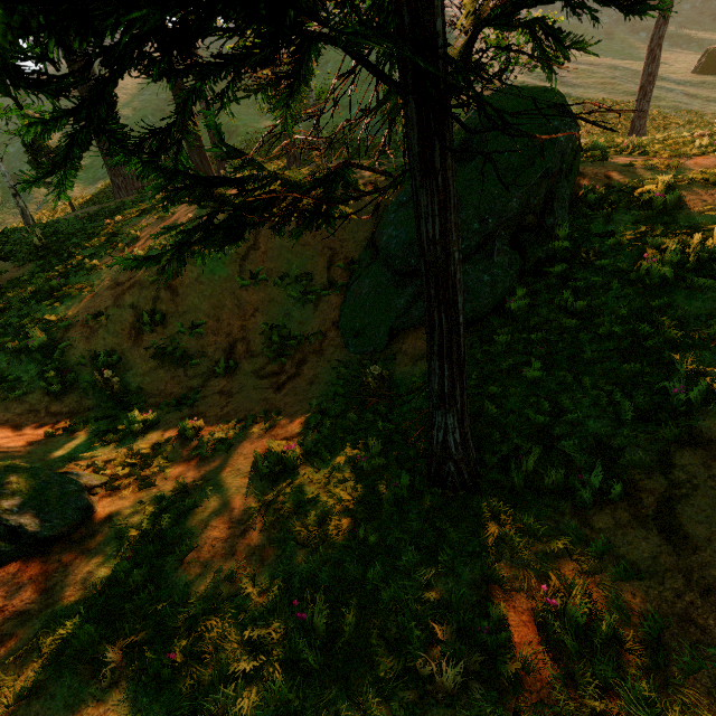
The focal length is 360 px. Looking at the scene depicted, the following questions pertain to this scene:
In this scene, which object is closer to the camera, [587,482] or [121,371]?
[587,482]

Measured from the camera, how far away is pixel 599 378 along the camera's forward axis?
5387mm

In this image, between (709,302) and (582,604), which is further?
(709,302)

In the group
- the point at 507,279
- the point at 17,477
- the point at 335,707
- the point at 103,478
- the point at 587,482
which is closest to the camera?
the point at 335,707

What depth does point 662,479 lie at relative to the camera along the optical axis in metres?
4.09

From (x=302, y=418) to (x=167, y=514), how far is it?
270cm

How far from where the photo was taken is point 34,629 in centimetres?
364

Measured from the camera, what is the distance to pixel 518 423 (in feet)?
18.0

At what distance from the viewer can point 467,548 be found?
4.04m

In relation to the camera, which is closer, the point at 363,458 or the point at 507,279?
the point at 363,458

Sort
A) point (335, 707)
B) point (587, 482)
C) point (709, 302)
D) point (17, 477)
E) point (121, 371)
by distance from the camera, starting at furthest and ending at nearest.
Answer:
point (121, 371), point (709, 302), point (17, 477), point (587, 482), point (335, 707)

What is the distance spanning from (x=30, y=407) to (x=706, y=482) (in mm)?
12054

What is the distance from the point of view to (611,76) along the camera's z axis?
33219 mm

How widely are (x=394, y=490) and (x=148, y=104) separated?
53.6 m

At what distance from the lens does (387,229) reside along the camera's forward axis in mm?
8578

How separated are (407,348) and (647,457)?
4.35 m

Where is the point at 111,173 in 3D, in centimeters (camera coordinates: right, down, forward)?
(-1457, -1087, 2114)

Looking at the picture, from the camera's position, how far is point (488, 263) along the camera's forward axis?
279 inches

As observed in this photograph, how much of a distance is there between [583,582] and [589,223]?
21.7ft

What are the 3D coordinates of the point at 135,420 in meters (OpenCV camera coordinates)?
(-4.47, 1.25, 7.20)

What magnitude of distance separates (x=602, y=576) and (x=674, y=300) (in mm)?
4428

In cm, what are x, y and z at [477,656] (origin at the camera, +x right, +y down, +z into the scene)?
(100, 250, 300)

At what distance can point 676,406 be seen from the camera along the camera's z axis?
450 centimetres
